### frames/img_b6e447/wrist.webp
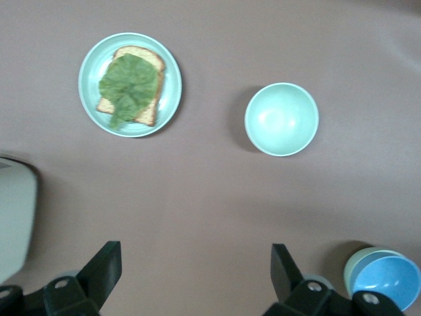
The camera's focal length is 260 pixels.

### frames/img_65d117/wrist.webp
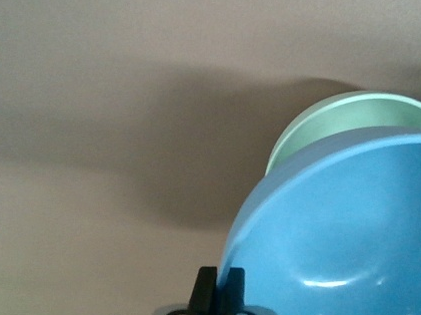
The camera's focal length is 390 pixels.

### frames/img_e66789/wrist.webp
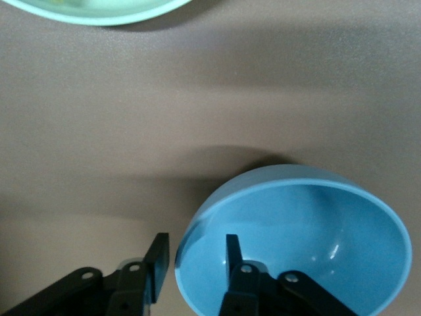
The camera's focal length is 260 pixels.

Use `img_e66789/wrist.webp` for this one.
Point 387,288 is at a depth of 6.2 inches.
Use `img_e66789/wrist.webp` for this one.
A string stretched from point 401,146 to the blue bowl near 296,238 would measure 3.8 inches.
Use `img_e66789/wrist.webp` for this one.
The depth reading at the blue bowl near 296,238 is 7.9 inches.
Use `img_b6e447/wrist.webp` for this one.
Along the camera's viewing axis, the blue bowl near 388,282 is 21.1 inches out.
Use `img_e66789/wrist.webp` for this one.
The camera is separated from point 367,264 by 6.6 inches.
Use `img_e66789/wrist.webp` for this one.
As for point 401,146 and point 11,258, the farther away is point 11,258.
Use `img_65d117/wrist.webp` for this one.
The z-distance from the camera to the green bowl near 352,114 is 9.6 inches.
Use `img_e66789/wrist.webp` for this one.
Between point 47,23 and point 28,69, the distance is 1.3 inches.
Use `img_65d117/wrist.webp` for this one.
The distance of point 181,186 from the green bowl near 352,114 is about 5.7 inches.
